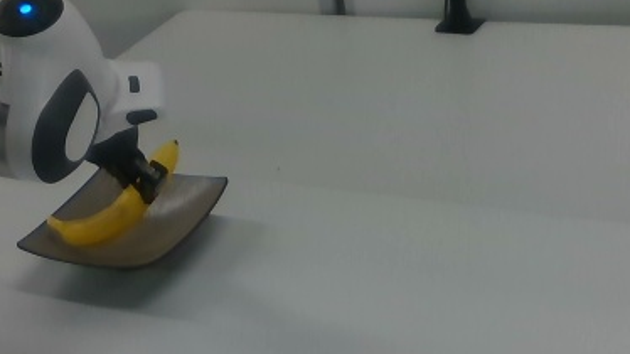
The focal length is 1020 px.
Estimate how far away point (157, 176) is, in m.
1.182
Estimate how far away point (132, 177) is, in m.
1.215
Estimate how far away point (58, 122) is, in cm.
96.4
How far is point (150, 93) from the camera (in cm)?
109.2
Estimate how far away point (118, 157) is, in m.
1.155
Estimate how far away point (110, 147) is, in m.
1.133
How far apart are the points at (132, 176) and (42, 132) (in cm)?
26.4
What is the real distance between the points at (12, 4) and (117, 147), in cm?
21.5
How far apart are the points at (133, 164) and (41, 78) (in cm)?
22.8
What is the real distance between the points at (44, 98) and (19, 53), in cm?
4.7
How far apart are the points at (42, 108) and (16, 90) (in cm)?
3.0
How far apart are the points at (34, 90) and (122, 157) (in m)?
0.210
